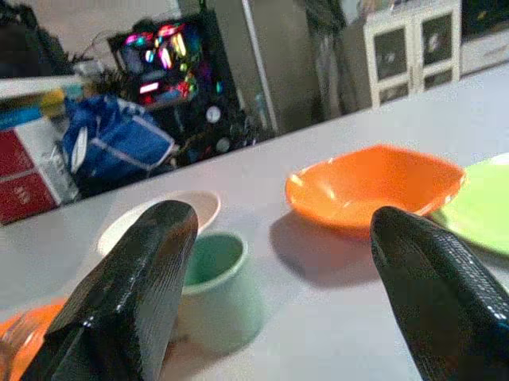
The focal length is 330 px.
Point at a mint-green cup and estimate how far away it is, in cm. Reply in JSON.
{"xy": [221, 305], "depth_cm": 25.8}
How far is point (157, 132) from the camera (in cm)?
90.4
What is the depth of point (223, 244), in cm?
31.2
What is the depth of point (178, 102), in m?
1.08
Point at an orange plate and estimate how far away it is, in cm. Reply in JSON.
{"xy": [338, 192], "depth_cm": 45.3}
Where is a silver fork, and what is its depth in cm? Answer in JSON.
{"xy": [21, 329], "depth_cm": 34.6}
